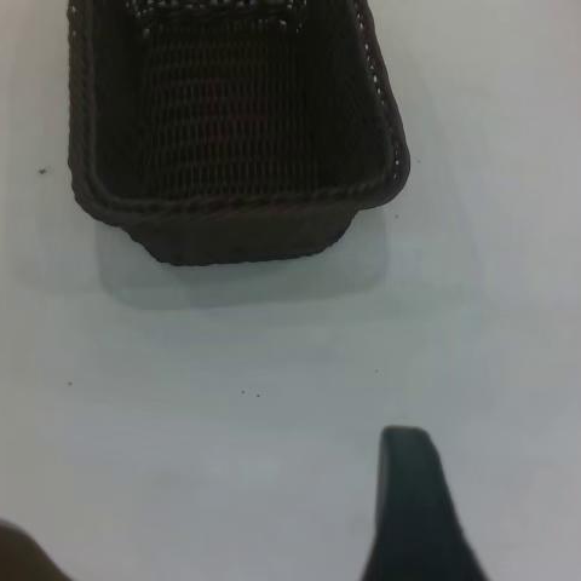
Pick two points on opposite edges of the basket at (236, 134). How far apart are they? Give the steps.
Actual size: about 19.7 cm
Edge pixels: (69, 133), (404, 133)
Apparent size = 404 - 69 = 335 px
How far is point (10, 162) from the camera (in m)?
0.551
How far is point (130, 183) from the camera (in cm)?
50.0
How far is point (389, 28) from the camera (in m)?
0.654
